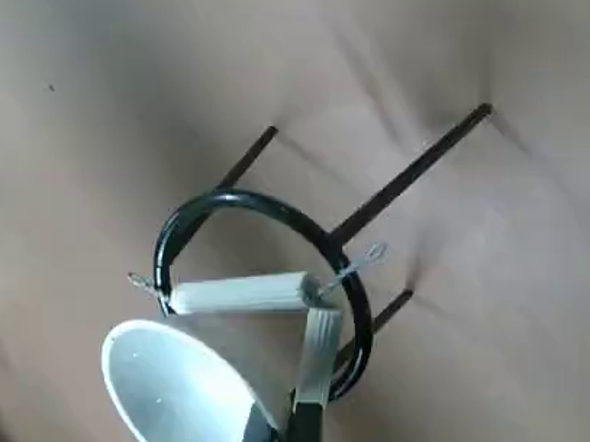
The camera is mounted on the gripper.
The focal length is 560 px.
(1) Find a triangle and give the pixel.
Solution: x=241, y=294
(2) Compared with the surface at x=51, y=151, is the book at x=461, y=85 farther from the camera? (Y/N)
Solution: I can't see the book here.
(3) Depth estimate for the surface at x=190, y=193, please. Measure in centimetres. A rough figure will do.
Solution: Roughly 35 cm
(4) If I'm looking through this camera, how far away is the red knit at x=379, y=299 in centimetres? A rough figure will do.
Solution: There isn't a red knit in this view.
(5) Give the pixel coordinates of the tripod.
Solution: x=361, y=303
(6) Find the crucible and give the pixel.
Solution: x=181, y=392
